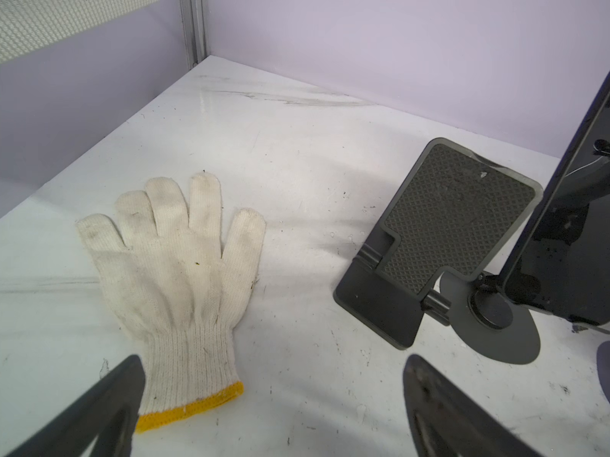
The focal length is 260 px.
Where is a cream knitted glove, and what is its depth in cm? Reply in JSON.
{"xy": [176, 291], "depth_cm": 20.6}
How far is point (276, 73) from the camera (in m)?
0.490
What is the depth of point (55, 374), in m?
0.172
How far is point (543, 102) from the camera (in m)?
0.381
